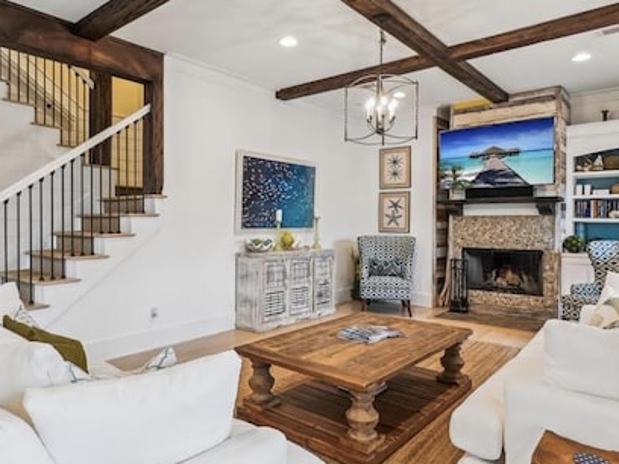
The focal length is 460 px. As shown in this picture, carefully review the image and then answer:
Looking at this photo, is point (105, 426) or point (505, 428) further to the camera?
point (505, 428)

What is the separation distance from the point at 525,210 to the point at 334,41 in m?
3.43

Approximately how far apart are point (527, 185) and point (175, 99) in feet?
13.8

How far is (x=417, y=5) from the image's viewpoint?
3259mm

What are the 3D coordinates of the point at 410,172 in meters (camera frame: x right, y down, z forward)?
(1.45, -0.87, 6.63)

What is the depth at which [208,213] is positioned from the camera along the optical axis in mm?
4827

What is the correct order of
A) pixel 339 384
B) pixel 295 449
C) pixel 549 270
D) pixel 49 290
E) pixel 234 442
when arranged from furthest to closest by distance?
pixel 549 270 → pixel 49 290 → pixel 339 384 → pixel 295 449 → pixel 234 442

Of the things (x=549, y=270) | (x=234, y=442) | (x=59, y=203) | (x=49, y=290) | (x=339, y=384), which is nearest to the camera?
(x=234, y=442)

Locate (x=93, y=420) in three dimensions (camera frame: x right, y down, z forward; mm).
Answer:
(-512, 445, 1094)

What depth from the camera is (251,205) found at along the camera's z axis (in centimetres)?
525

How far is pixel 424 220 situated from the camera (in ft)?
21.4

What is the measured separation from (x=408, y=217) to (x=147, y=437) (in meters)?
5.82

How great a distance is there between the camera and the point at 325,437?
2.54 meters

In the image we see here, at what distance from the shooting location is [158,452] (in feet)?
3.89

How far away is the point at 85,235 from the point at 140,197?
0.64 meters

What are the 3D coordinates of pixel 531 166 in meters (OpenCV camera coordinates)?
(2.65, -0.80, 5.54)

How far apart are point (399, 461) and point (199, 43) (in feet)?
11.8

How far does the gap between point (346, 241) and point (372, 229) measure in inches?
18.5

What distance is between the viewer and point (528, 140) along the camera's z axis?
18.2 ft

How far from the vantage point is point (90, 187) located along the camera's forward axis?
189 inches

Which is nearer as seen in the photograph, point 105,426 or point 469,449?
point 105,426

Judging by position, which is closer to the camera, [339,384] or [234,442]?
[234,442]

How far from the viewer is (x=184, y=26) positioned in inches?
144
